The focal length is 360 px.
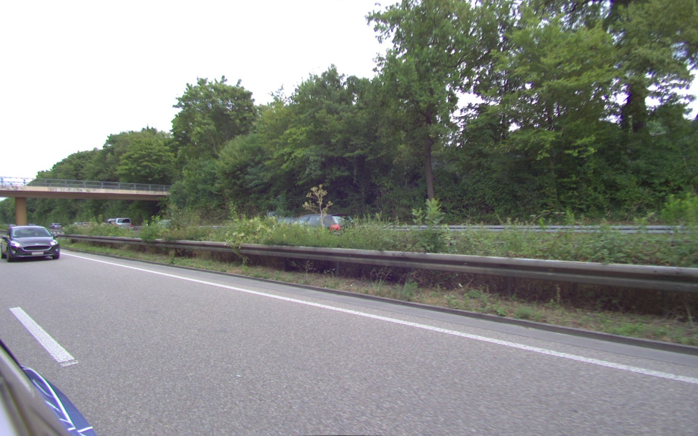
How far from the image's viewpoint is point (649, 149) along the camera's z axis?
64.2 feet

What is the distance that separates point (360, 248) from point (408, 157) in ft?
75.8

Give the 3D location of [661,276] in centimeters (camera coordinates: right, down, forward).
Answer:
(406, 74, 464)

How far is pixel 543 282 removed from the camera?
5895 mm

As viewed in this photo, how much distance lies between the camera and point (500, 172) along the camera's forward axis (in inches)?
852

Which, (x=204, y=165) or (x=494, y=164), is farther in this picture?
(x=204, y=165)

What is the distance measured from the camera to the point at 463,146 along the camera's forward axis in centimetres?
2485

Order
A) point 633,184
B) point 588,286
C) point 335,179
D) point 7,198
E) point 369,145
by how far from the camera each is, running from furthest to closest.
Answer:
point 7,198, point 335,179, point 369,145, point 633,184, point 588,286

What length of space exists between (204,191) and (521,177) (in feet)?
130

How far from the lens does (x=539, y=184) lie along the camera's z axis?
20.8m

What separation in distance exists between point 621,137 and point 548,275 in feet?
63.5

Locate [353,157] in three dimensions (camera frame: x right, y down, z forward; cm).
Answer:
(80, -471, 2969)

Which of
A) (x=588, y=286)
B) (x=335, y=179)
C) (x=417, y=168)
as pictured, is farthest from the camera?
(x=335, y=179)

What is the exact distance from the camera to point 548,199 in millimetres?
20557

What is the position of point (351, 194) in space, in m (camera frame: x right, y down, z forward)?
(0.68, -1.80, 30.45)

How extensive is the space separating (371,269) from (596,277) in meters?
4.30

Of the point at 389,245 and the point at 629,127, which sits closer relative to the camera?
the point at 389,245

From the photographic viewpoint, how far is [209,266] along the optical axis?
11286 mm

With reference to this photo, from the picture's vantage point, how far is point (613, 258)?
17.4 feet

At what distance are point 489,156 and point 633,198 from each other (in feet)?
28.2

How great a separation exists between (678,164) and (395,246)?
60.5 feet

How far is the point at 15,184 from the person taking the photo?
144 ft

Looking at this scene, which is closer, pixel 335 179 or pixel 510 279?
pixel 510 279
